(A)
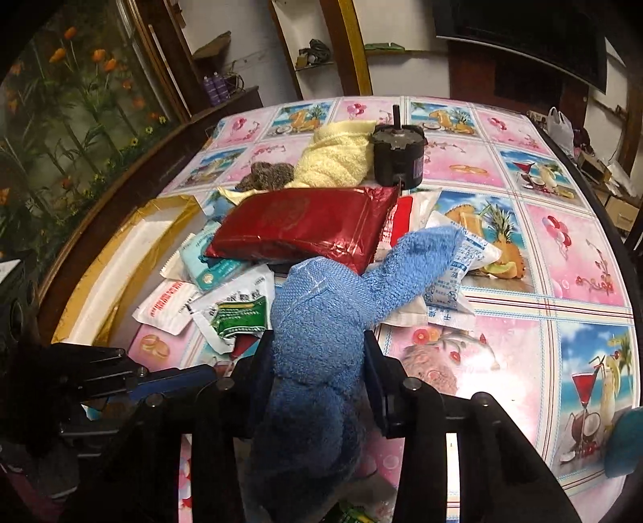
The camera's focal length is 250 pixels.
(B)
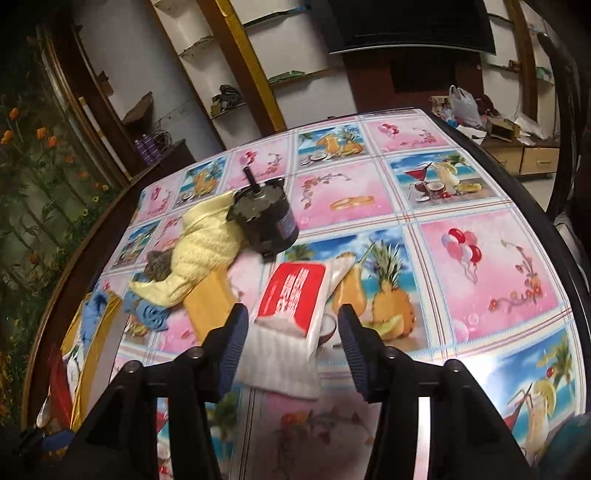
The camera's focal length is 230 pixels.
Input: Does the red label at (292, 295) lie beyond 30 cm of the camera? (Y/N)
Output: N
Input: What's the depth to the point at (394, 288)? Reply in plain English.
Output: The picture puts the point at (394, 288) at a depth of 17.3 cm.
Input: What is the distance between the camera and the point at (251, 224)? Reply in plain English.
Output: The z-distance from the camera to the point at (251, 224) is 21.4 cm.
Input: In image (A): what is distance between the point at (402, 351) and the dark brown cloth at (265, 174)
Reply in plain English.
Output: From the point at (402, 351) to the dark brown cloth at (265, 174) it is 23.4 cm.
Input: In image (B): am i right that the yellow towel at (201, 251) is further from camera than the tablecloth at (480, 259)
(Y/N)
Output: Y
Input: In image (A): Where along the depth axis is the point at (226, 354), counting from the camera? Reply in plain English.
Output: The camera depth at the point at (226, 354) is 18.3 cm.
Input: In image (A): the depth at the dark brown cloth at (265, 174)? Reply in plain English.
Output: Looking through the camera, the dark brown cloth at (265, 174) is about 26.8 cm away.
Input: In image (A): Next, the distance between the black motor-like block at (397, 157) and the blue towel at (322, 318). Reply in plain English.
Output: The distance of the black motor-like block at (397, 157) from the blue towel at (322, 318) is about 19.4 cm.
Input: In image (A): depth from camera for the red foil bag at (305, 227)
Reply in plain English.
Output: The z-distance from the camera to the red foil bag at (305, 227) is 17.3 cm.
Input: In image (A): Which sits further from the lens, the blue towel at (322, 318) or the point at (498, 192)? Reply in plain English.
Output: From the camera's viewpoint, the farther of the point at (498, 192) and the blue towel at (322, 318) is the point at (498, 192).
